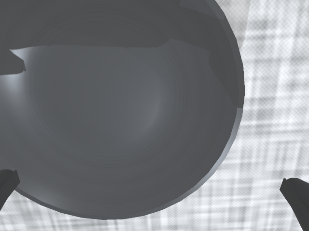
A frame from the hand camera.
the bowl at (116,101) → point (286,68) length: 9.8 cm
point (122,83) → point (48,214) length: 11.7 cm
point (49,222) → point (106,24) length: 14.8 cm
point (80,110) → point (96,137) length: 1.9 cm
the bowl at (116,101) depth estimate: 12.9 cm
